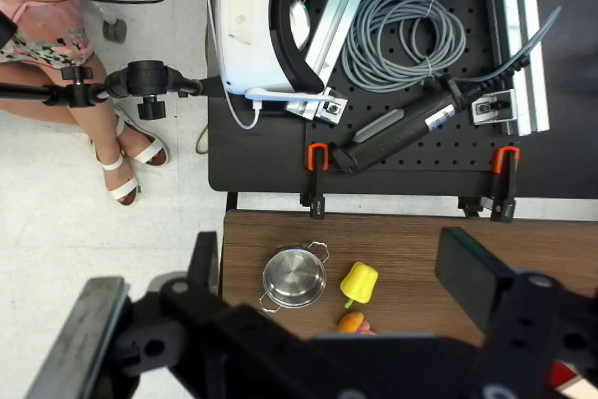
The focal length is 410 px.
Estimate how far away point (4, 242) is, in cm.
145.4
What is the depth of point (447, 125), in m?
0.574
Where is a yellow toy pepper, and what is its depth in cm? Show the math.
Pixel: (357, 283)
Edge pixels: (342, 280), (372, 291)
Apparent size = √((372 − 342)² + (291 − 280)²) = 32 px
Physical size ≈ 4.9 cm
Distance = focal length × physical size ÷ apparent size = 410 × 4.9 ÷ 32 = 62.8 cm
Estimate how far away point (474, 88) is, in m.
0.533
